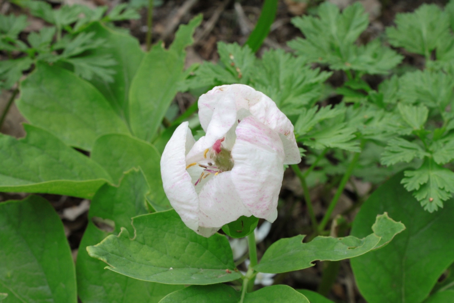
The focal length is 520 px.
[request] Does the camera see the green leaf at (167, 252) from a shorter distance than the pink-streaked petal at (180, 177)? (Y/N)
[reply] N
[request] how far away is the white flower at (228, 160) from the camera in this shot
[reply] approximately 24.4 centimetres
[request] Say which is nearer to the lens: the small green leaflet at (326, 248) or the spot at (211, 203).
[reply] the spot at (211, 203)
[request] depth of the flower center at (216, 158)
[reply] approximately 24.1 centimetres
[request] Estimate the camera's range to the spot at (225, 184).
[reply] approximately 22.1 centimetres
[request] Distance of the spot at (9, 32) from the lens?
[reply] approximately 39.8 centimetres
